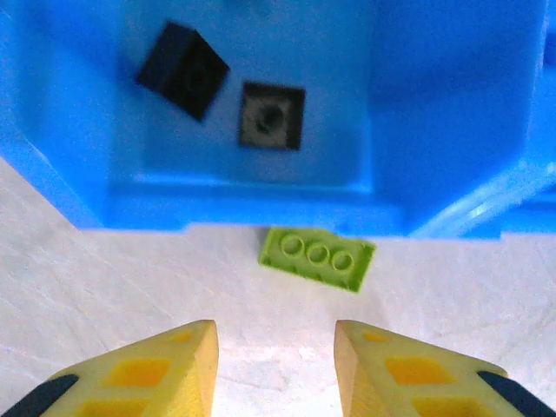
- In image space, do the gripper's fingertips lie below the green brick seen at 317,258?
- Yes.
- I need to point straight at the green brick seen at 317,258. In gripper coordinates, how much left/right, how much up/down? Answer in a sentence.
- The sideways and vertical offset from the gripper's axis to the green brick seen at 317,258 is 1.0 in right and 1.6 in down.
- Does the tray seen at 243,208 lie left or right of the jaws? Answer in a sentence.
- Relative to the end effector, the tray seen at 243,208 falls on the left.
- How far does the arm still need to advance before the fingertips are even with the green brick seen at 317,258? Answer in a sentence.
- In the pointing direction, the distance still to close between the jaws and the green brick seen at 317,258 is 3.9 in.
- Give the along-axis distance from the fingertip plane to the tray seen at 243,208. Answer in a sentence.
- The tray seen at 243,208 lies ahead of the gripper tips, along the gripper axis, by 2.4 in.
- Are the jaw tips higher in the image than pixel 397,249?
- No.
